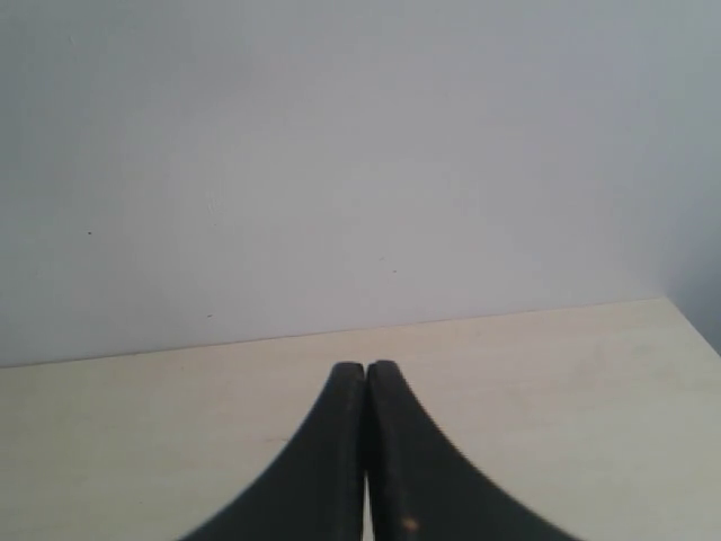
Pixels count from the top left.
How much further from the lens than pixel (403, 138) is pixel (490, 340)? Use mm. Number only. 105
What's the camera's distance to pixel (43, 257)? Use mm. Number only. 585
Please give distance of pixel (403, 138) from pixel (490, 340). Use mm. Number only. 266
